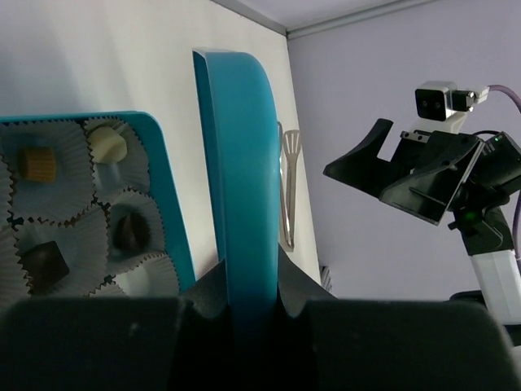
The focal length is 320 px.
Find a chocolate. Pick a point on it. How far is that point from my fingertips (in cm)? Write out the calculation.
Where the fingertips would meet: at (254, 236), depth ~ 14.9 cm
Chocolate: at (44, 264), depth ~ 21.1 cm
Forward = object depth - fingertip depth = 21.1 - 14.9 = 6.2 cm
Right of the fingertips ~ -14.1 cm
Down from the fingertips ~ 2.6 cm
Total distance = sqrt(forward**2 + right**2 + down**2) = sqrt(6.2**2 + (-14.1)**2 + 2.6**2) = 15.6 cm
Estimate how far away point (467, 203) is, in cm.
42.7
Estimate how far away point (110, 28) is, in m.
0.300
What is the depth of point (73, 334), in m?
0.032
